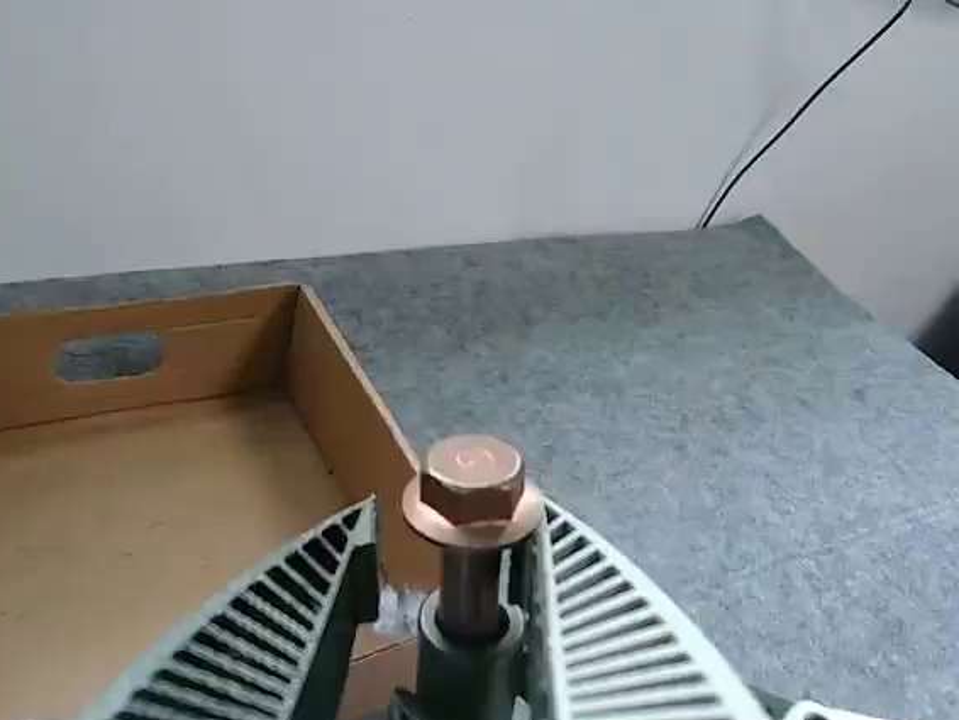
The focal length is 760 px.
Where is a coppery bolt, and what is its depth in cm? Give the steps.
Position in the image: (471, 478)
Edge pixels: (421, 480), (524, 480)
Size in pixels = 524 - 421 = 103 px
True size ~ 1.5 cm
Distance from the camera = focal length * true size / size in pixels = 760 * 1.5 / 103 = 11.1 cm
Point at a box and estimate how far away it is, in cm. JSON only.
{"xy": [56, 515], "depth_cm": 32.2}
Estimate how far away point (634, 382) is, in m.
0.481
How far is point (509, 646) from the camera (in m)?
0.125
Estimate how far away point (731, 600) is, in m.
0.362
